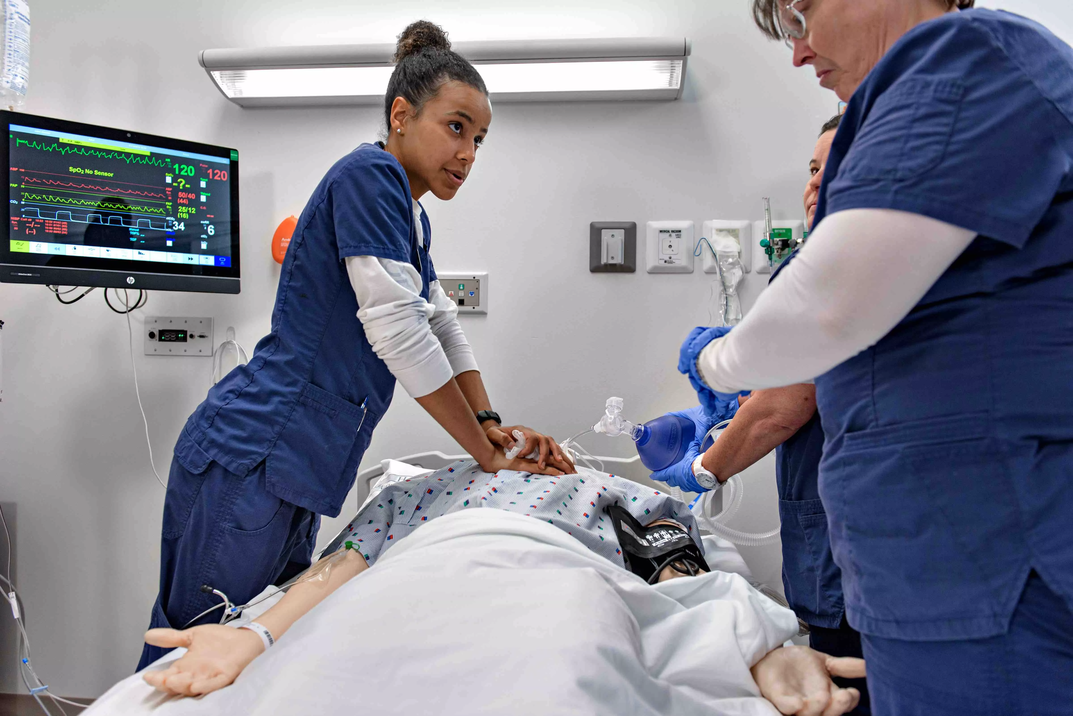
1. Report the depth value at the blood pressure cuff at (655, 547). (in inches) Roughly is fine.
63 inches
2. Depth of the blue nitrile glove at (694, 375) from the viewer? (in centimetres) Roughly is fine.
126 centimetres
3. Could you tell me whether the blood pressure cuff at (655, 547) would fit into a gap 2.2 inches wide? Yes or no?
no
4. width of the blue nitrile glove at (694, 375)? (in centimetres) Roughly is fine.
11 centimetres
